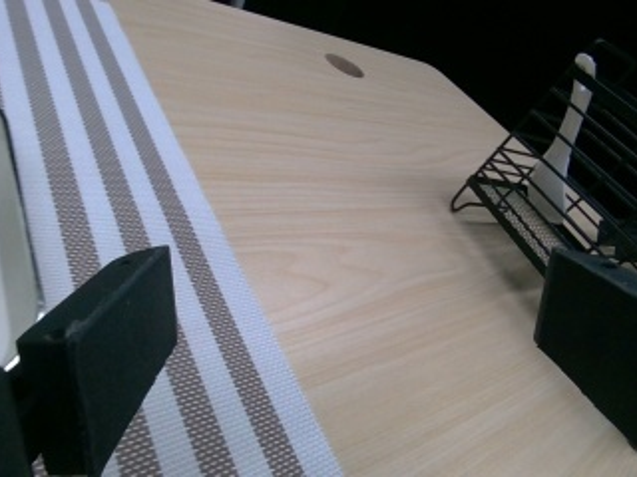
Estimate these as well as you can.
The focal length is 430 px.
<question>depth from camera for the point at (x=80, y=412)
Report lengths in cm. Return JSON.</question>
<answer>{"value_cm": 6.1}</answer>
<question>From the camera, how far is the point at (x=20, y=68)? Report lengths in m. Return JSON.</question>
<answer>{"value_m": 0.238}</answer>
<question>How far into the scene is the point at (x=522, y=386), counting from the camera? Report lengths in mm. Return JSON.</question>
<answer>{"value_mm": 238}</answer>
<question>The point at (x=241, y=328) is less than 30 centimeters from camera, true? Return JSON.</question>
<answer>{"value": true}</answer>
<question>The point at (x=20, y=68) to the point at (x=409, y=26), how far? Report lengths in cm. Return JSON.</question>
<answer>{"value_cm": 152.4}</answer>
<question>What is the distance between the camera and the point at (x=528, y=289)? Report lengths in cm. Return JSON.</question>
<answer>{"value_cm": 31.6}</answer>
